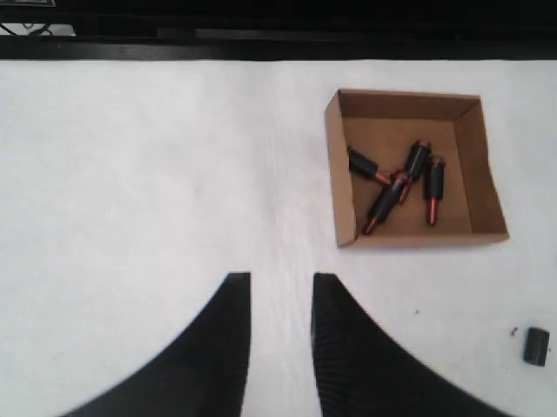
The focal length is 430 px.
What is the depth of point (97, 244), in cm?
37.4
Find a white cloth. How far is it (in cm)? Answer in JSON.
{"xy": [155, 178], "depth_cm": 40.2}
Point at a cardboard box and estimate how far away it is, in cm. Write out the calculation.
Position in the image: (379, 123)
Endpoints: (330, 170), (487, 163)
Apparent size = √((487 − 330)² + (170 − 163)²) = 157 px
Actual size ≈ 16.4 cm
Depth = focal length × actual size ÷ apparent size = 430 × 16.4 ÷ 157 = 44.9 cm
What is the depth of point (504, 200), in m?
0.468
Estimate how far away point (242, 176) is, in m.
0.418
